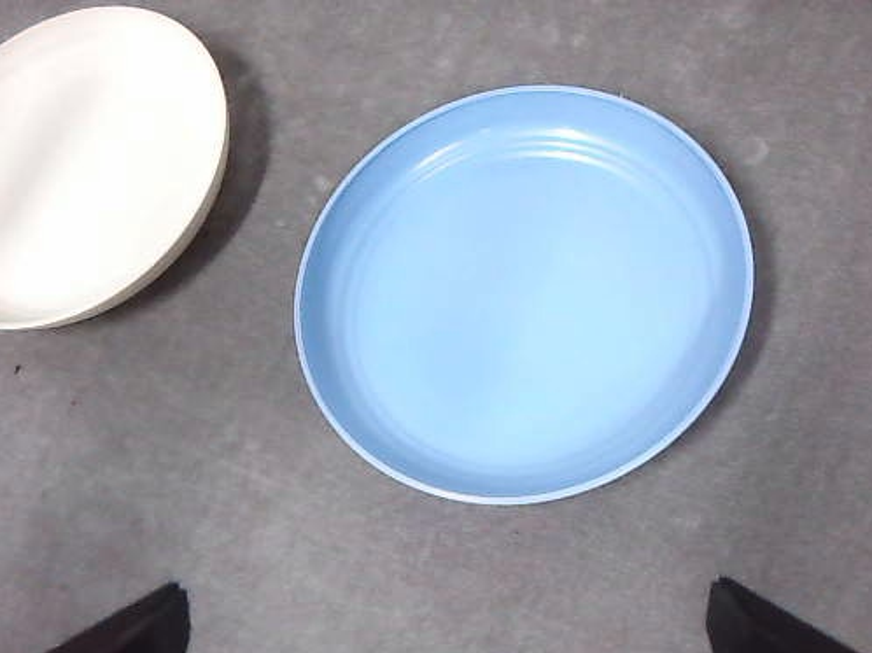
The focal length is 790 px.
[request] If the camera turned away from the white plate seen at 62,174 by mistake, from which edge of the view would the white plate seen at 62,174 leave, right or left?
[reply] left
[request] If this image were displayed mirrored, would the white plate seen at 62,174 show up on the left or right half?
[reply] right
